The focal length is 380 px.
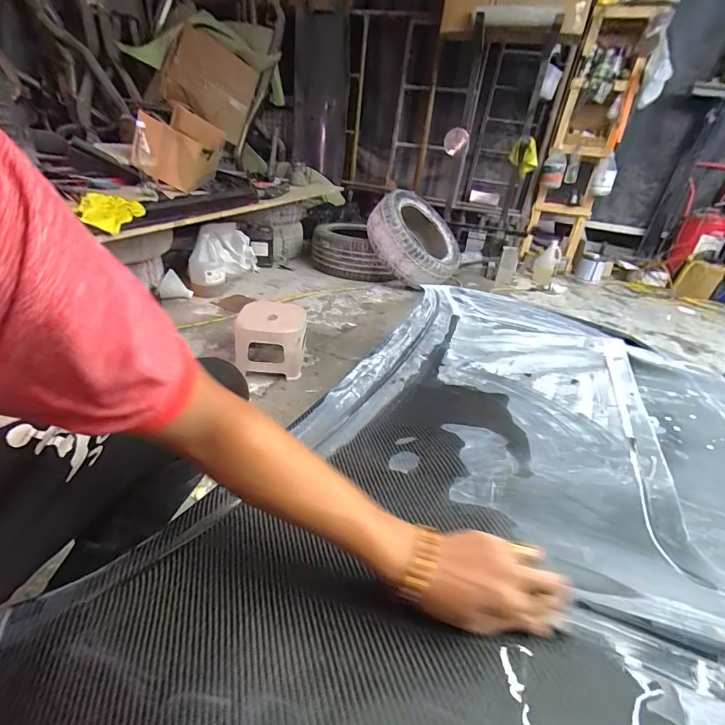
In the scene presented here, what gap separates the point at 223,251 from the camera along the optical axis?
1.920m

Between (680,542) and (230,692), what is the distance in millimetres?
490

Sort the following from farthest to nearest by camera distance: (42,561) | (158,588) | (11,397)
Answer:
(42,561) → (158,588) → (11,397)

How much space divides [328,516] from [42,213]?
11.79 inches

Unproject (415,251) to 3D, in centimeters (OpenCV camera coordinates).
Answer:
(28.6, -59.7, 203.3)

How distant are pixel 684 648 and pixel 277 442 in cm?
43.4

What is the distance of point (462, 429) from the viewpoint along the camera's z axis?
1.938ft

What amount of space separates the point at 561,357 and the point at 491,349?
5.69 inches

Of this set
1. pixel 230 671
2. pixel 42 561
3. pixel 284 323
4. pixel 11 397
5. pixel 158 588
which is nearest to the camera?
pixel 11 397

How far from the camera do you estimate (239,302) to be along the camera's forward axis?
181.5 centimetres

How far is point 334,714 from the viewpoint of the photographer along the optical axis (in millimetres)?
311

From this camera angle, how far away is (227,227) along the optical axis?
2050 mm

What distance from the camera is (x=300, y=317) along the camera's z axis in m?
1.317

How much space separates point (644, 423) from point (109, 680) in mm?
710

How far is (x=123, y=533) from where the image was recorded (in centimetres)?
48.9

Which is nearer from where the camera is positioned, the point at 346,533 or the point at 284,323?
the point at 346,533

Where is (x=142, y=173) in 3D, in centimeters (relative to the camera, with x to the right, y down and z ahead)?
(-102.0, -87.9, 174.8)

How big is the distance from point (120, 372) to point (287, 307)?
116.8 cm

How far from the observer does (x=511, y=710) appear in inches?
12.35

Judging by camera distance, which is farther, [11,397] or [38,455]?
[38,455]

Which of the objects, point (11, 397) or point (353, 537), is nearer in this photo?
point (11, 397)

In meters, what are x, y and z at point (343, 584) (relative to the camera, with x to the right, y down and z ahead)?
(-0.020, 0.240, 0.406)

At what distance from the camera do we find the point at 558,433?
0.559 meters
